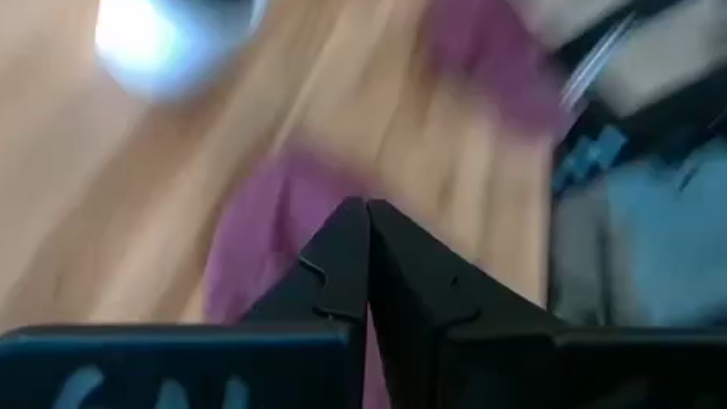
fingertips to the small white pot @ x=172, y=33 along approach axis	21.4 cm.
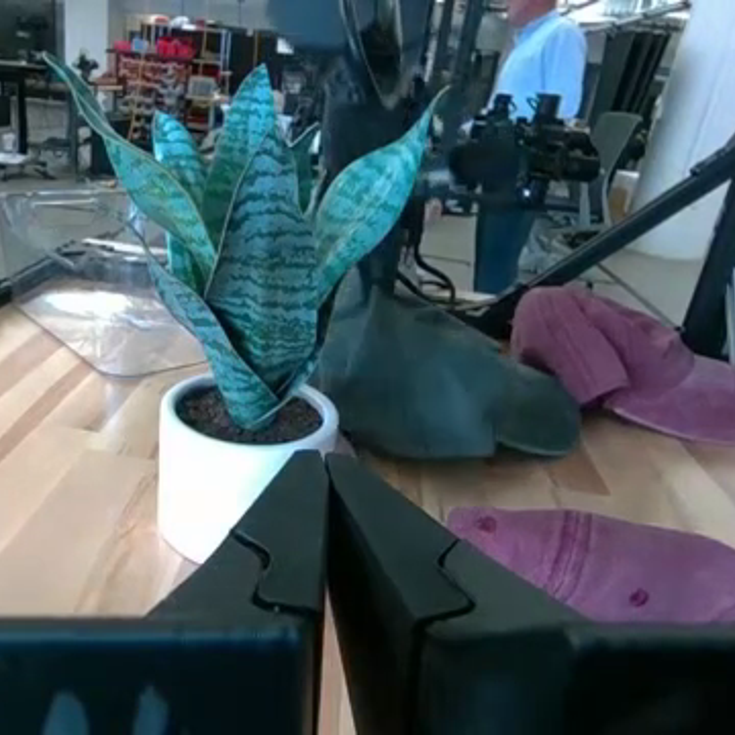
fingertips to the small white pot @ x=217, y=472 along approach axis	20.6 cm.
